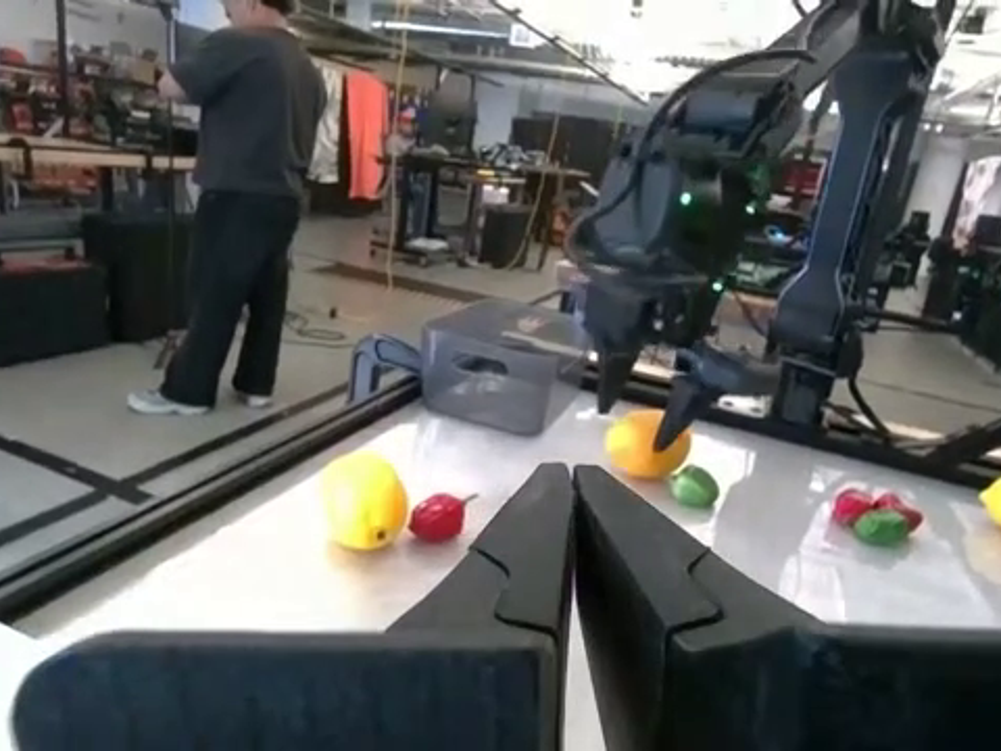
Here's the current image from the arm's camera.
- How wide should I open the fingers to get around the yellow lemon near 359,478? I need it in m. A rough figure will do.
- Approx. 0.05 metres.
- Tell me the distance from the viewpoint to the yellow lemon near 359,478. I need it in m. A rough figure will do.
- Approx. 0.40 metres.
